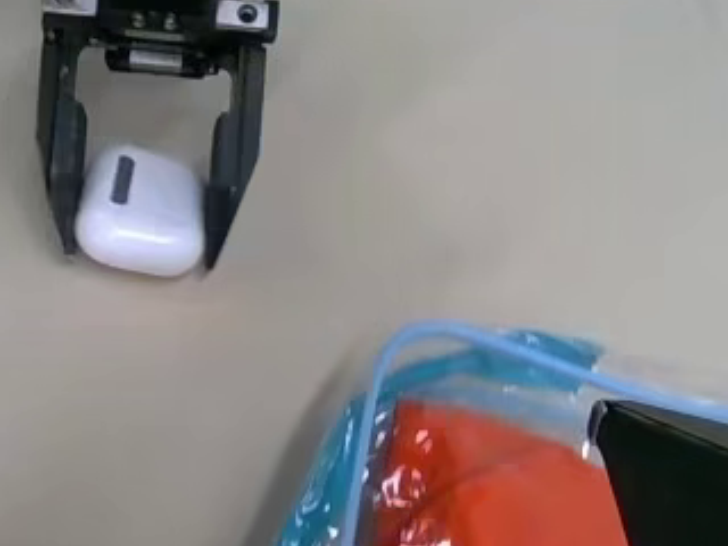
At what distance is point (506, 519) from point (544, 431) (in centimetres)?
4.9

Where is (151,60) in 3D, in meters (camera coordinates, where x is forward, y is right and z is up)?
(0.292, -0.069, 0.069)

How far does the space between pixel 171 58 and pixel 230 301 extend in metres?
0.083

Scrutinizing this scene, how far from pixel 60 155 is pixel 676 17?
36.4cm

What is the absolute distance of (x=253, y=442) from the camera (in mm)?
278

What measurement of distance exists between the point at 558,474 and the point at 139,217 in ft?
0.483

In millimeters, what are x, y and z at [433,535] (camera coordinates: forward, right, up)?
(232, 18, -68)

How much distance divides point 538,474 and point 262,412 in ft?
0.280

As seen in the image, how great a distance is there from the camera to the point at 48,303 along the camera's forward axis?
0.957ft

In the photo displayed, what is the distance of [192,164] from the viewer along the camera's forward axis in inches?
13.28

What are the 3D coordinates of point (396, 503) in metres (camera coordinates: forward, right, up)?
(0.238, 0.009, -0.061)

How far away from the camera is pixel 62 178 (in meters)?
0.275

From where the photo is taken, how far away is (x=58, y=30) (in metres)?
0.271

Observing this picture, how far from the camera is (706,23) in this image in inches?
20.44

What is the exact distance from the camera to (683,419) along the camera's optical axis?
0.317 feet

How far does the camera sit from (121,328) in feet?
0.960

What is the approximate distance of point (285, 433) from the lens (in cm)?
28.3

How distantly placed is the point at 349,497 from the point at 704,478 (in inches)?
6.01
